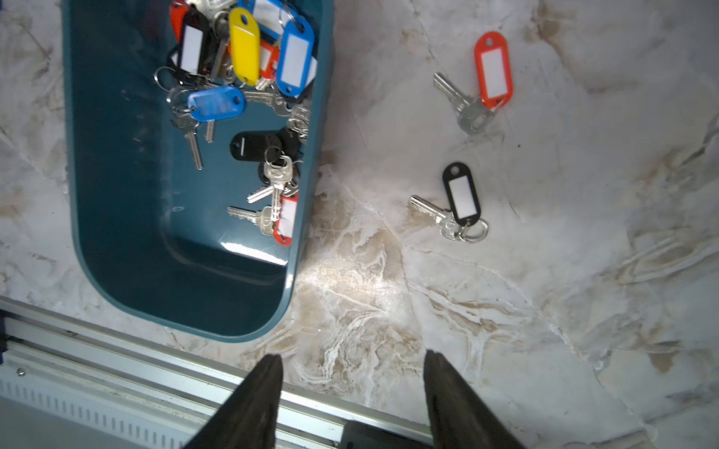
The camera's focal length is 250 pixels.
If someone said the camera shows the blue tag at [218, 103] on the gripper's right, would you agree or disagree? disagree
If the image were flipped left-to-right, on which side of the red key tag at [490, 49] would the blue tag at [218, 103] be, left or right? right
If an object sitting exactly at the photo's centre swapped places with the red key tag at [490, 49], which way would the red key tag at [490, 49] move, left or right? left
